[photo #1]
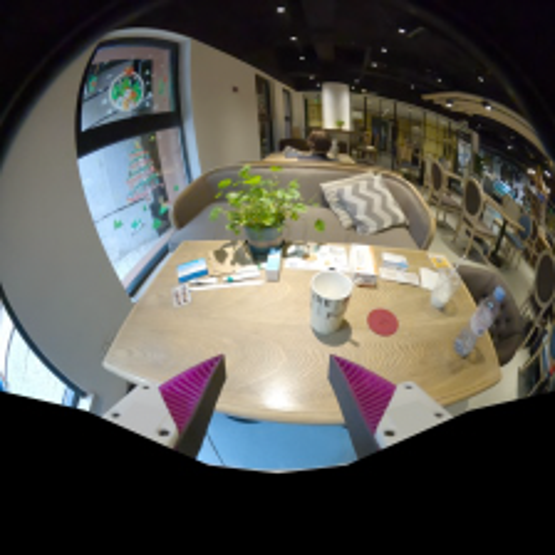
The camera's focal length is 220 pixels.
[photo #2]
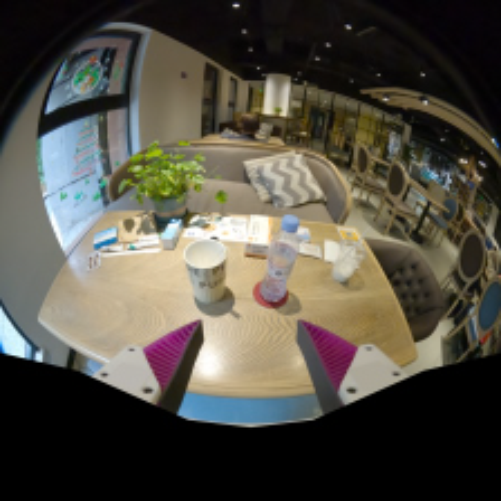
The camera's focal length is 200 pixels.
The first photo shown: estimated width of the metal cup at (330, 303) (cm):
7.8
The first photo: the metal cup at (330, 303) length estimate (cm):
14.7
